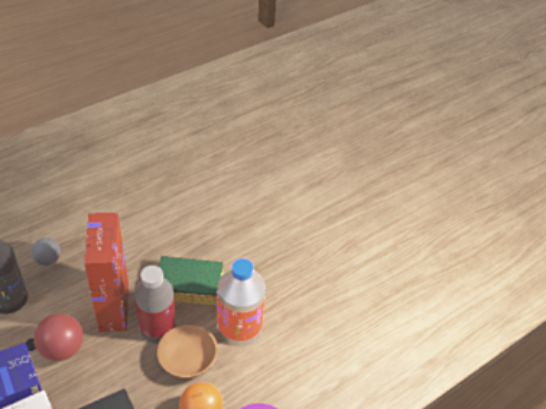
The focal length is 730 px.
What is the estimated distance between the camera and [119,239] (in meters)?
1.047

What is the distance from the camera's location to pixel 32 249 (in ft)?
3.809

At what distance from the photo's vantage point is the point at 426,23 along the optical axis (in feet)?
5.653

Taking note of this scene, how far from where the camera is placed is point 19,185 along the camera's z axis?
1.300 meters

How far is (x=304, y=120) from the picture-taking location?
1463mm

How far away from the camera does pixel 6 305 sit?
3.620 ft
